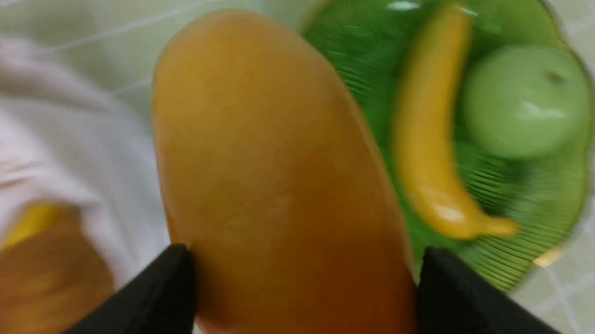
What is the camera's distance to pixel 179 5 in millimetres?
325

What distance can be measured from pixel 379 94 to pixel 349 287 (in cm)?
26.1

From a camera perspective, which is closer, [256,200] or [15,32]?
[256,200]

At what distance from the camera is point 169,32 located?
0.32m

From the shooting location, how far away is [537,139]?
12.59 inches

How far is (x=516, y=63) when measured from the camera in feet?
1.03

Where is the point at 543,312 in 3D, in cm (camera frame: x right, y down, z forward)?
(18.6, 11.1, 36.7)

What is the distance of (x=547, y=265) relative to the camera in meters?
0.37

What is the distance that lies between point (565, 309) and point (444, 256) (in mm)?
327

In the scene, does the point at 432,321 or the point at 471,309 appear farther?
the point at 432,321

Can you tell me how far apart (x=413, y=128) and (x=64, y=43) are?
9.17 inches

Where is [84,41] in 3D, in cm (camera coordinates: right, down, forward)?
(-13.6, -8.0, 30.8)

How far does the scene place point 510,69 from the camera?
0.31 metres

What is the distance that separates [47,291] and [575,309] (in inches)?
14.49

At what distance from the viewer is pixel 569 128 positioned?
0.32m

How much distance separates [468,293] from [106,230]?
17.1 centimetres

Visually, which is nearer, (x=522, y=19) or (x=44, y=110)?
(x=44, y=110)

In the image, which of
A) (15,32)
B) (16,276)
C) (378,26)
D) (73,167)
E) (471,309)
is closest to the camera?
(471,309)

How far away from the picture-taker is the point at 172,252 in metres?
0.11

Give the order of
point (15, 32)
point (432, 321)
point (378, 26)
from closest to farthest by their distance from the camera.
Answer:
point (432, 321) < point (15, 32) < point (378, 26)

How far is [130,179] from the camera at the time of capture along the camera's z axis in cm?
25.4

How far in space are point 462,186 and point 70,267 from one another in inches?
10.72

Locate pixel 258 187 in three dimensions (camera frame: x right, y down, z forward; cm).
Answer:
(-0.9, 0.5, 10.9)
